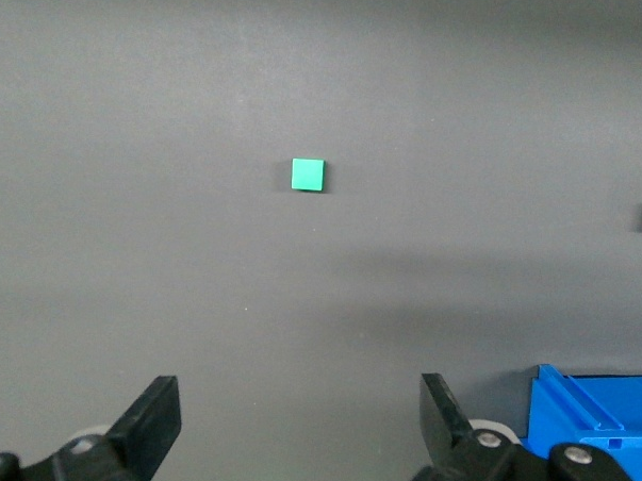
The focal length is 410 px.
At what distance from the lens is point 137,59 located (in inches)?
19.55

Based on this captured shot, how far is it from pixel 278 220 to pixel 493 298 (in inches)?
11.81

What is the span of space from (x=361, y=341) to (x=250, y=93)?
34.9cm

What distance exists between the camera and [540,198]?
511mm

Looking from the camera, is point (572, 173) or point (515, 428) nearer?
point (572, 173)

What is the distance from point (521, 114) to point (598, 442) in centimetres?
37.2

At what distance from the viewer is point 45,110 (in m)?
0.513

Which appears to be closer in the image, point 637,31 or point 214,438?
point 637,31

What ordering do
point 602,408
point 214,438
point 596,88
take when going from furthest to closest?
point 214,438, point 596,88, point 602,408

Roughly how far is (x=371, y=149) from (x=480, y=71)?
15.6 centimetres

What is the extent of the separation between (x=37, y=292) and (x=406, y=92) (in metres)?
0.553

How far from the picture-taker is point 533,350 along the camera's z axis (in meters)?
0.551

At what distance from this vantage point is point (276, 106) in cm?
50.2

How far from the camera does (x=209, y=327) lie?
1.851 ft

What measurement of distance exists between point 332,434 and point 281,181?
0.368 meters

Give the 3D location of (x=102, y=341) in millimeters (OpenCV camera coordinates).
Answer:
(-305, 141, 576)

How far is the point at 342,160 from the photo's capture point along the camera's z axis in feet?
1.677

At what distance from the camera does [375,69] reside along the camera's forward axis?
19.21 inches

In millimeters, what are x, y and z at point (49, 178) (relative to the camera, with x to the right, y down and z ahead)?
(-348, -80, 531)

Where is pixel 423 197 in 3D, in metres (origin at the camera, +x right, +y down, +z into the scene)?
(0.128, -0.054, 0.516)

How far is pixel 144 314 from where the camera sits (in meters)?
0.565

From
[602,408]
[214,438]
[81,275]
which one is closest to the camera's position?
[602,408]
